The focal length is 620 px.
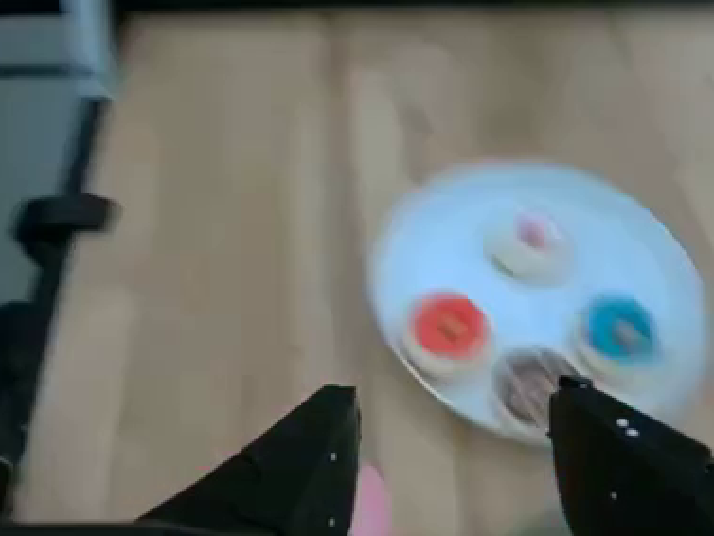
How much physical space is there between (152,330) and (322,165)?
163mm

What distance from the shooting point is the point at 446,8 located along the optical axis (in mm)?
553

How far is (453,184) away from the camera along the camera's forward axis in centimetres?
39.9

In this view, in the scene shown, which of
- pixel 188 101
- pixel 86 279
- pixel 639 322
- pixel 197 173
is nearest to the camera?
pixel 639 322

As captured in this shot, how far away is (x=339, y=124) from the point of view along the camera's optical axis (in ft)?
1.524

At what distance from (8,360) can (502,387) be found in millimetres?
271

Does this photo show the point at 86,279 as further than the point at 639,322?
Yes

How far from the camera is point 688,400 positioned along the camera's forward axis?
0.325 metres

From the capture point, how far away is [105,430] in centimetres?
32.4

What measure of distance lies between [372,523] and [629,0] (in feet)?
1.709

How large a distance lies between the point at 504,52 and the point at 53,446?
437 mm

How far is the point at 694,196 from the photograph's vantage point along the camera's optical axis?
0.418 meters

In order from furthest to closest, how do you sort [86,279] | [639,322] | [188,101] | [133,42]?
[133,42] → [188,101] → [86,279] → [639,322]

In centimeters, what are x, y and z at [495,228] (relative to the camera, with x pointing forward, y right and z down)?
(38.7, 8.8, -2.5)

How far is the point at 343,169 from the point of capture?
1.431 ft

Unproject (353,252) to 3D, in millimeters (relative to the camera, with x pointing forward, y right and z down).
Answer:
(392, -2, -9)

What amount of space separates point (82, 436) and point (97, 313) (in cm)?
7.6

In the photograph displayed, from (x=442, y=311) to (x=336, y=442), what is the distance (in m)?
0.260

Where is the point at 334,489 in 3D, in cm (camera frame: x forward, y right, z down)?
(8.1, -0.3, 2.9)

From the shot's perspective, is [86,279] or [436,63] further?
[436,63]

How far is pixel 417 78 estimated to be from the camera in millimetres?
496

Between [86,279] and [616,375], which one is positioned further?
[86,279]

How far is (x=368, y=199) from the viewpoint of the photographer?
41.9cm
